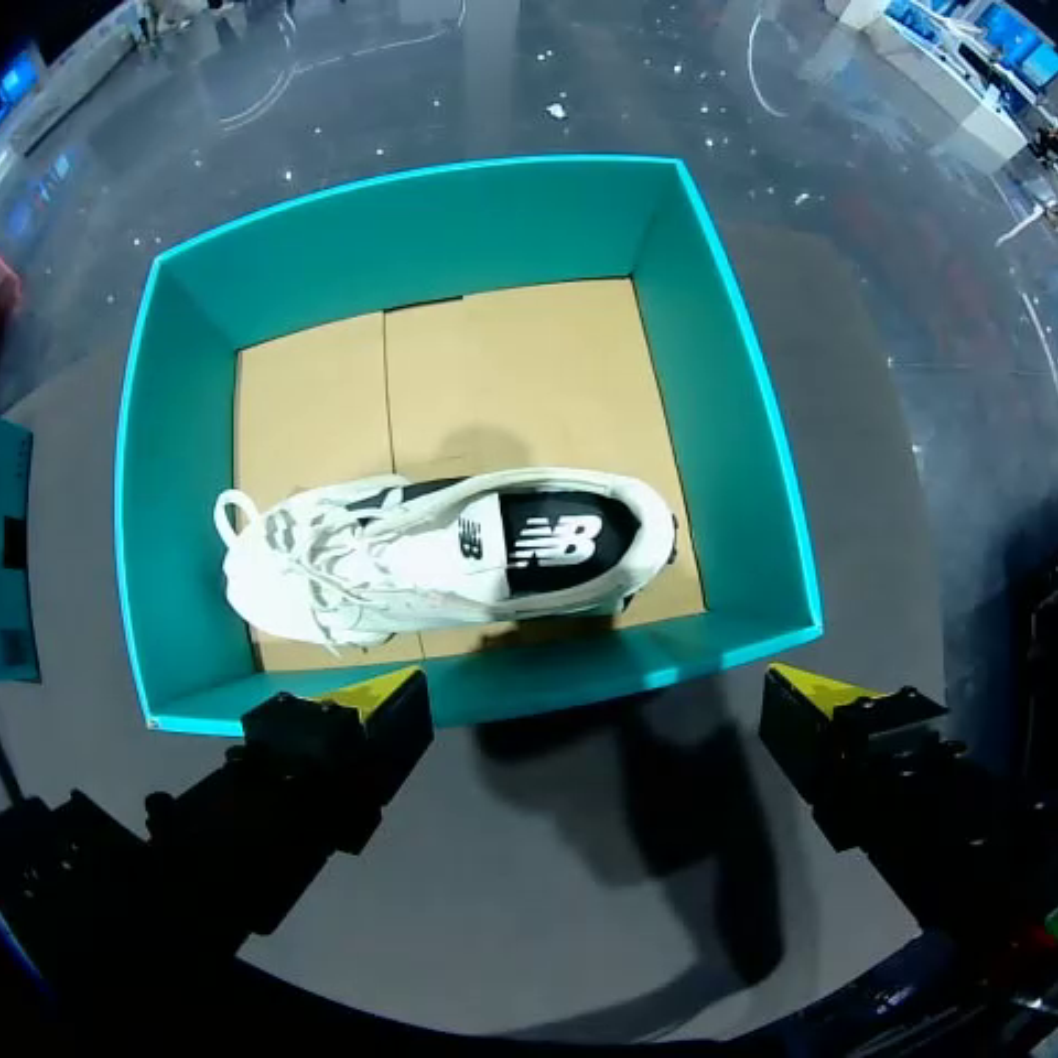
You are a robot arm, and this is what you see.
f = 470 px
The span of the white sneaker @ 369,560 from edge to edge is 0.073 meters.
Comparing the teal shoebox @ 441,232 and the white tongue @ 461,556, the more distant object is the teal shoebox.
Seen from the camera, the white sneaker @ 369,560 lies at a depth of 0.229 meters.
